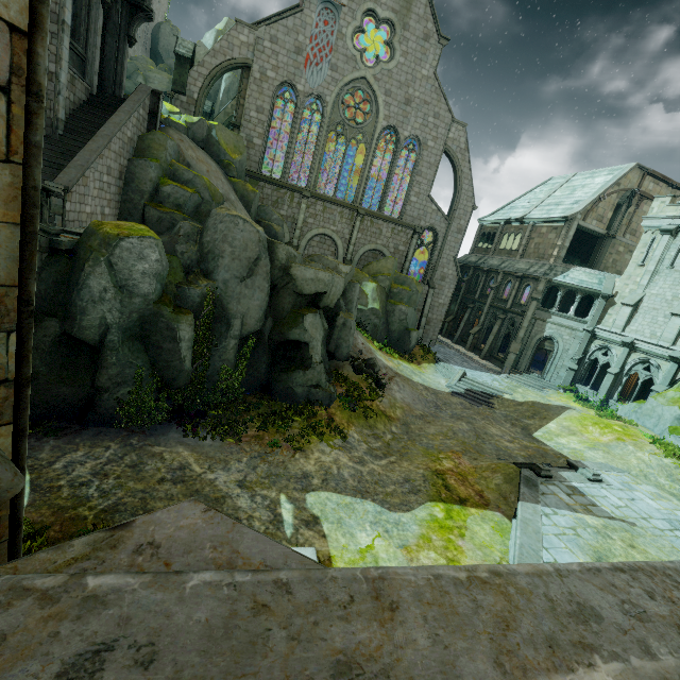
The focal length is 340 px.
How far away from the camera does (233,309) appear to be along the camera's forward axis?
48.3 ft

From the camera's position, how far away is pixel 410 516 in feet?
38.2

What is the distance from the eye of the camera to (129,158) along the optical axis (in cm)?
1650

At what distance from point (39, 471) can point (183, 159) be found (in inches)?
664

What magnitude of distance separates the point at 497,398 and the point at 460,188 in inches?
766

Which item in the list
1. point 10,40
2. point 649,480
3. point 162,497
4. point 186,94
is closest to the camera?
point 10,40

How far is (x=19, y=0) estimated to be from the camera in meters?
2.35

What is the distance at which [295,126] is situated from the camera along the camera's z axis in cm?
2669

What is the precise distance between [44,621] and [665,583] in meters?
3.64

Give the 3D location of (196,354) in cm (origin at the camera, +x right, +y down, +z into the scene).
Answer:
(-579, 58, 1366)

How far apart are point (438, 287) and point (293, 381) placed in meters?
22.6

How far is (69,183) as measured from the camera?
1179 centimetres

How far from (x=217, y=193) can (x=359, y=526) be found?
60.4 feet

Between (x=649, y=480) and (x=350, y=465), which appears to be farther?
(x=649, y=480)

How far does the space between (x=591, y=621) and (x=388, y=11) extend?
35964 mm

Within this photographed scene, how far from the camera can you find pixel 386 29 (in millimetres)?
29875

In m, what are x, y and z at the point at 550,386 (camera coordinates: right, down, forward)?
(18.51, 4.06, 29.84)

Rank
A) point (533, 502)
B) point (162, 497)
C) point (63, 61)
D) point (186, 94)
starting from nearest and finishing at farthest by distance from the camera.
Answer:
point (162, 497) → point (533, 502) → point (63, 61) → point (186, 94)

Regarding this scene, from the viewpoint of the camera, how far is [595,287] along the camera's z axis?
2855 centimetres

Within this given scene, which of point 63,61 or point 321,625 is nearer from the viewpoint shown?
point 321,625

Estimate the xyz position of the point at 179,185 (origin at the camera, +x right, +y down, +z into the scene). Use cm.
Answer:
(-833, -800, 1759)

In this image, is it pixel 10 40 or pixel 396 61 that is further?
pixel 396 61

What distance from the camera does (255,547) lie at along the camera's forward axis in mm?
1818
